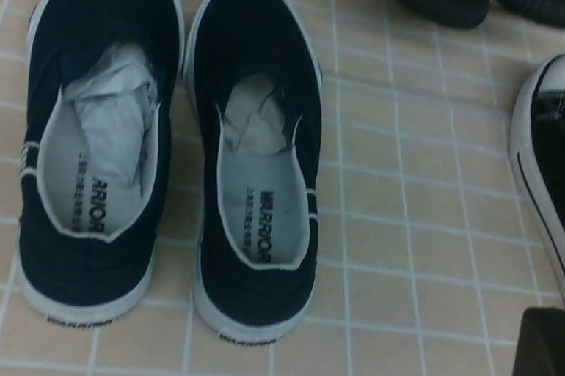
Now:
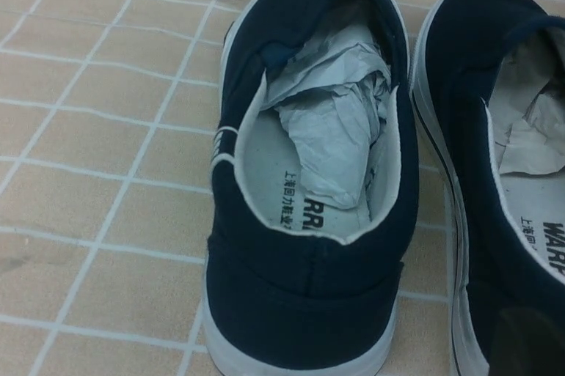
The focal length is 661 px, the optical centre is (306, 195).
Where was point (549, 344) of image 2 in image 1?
on the gripper
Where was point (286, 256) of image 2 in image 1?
[70, 252]
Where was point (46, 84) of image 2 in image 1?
out of view
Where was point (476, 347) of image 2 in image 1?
[201, 284]
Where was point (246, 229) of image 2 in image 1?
[46, 231]
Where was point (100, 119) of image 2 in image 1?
out of view
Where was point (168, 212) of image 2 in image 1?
out of view
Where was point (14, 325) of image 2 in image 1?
out of view
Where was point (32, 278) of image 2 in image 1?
out of view
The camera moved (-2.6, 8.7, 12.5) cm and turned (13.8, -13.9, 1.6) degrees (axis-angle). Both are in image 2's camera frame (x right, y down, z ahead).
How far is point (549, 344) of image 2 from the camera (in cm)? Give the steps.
In image 1: it moves with the camera, so can't triangulate
Depth by eye ≈ 10.1 cm
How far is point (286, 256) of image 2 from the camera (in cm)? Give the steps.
In image 1: (70, 252)
Lens distortion: small
Corrected for the turn = (70, 252) rotated by (-13.8, 13.9, -1.6) degrees = (237, 416)
Disparity in y = 416 - 256 = 160 px
Pixels from centre = 416 - 195 = 221 px
Depth = (focal length · move down - pixels from centre · move ahead) / disparity = (661 · 8.7 - 221 · 12.5) / 160 = (5750.7 - 2762.5) / 160 = 2988.2 / 160 = 18.7 cm
